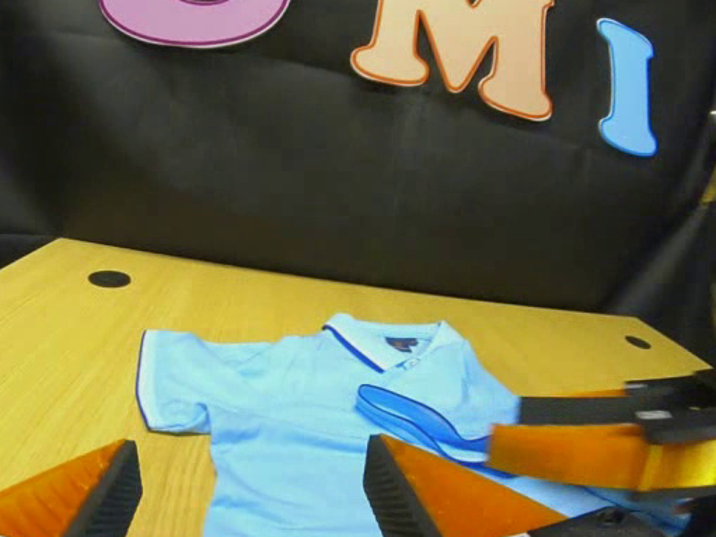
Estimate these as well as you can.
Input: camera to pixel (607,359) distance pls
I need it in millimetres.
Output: 542
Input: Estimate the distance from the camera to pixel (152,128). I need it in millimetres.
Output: 513
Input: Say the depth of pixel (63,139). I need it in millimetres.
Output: 485
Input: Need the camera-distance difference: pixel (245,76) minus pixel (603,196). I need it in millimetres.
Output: -163
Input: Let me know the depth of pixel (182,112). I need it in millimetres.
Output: 516
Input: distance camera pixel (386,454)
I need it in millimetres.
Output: 135
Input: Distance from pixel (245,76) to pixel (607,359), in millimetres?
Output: 645
